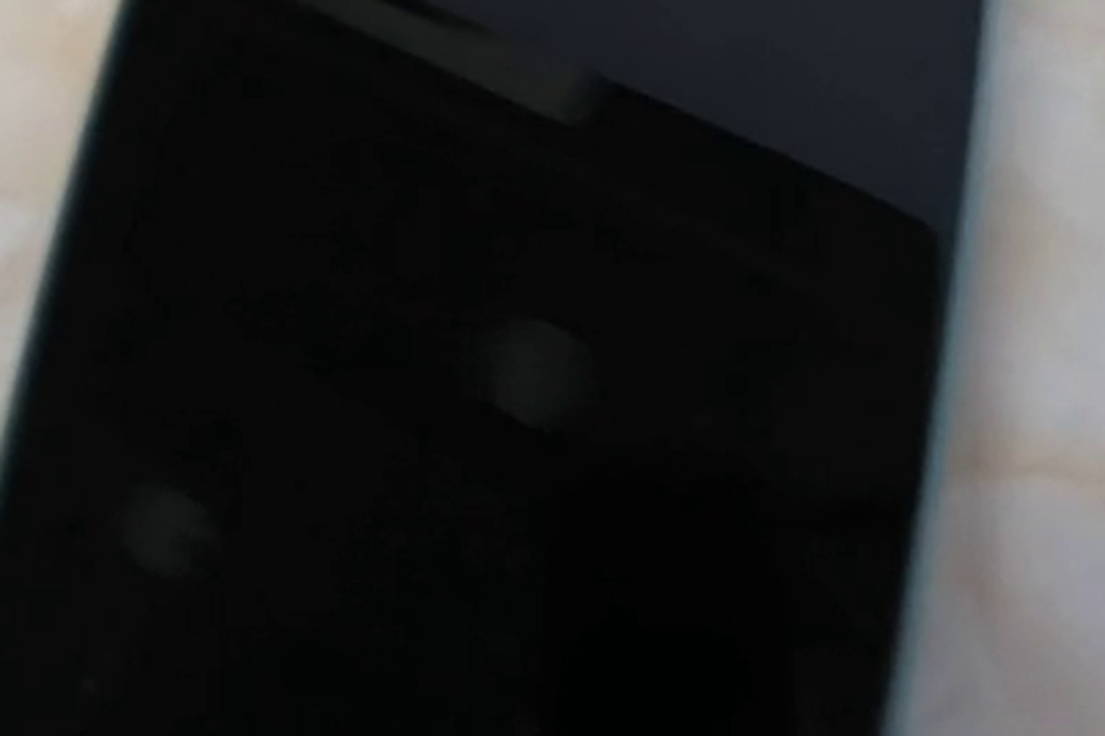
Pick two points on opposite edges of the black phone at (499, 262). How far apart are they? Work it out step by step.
Real span ~ 6.9 cm
Opposite edges: (66, 202), (940, 324)
Span in the image = sqrt((940 - 66)**2 + (324 - 202)**2) = 882 px
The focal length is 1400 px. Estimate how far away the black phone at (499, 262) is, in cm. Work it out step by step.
Depth = focal length * real span / span in the image = 1400 * 6.9 / 882 = 11.0 cm
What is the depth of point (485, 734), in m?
0.097
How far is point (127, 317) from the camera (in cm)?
10.8
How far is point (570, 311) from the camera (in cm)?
10.4
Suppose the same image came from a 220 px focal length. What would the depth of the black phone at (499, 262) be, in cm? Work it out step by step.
Depth = focal length * real span / span in the image = 220 * 6.9 / 882 = 1.7 cm
